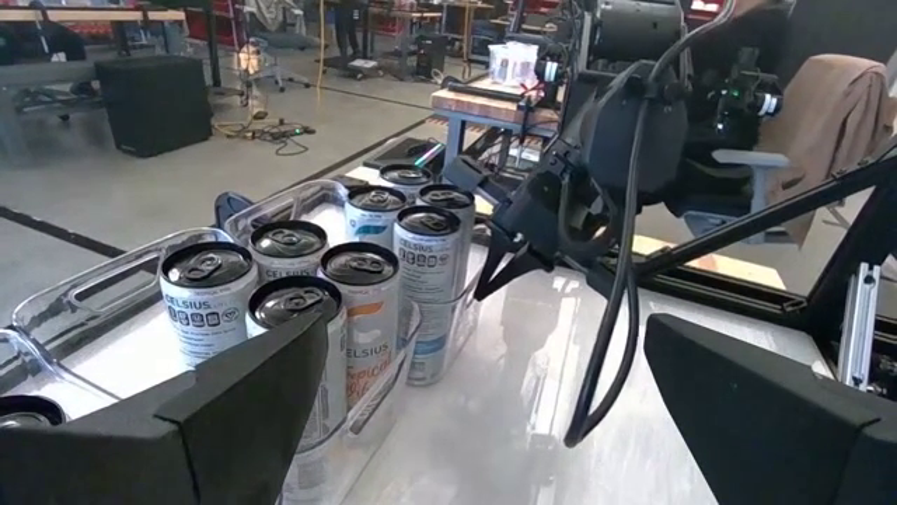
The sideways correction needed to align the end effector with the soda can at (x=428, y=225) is 30 mm to the left.
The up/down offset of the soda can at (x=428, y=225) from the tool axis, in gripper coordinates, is 47 mm down.
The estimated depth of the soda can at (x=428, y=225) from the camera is 369 mm.
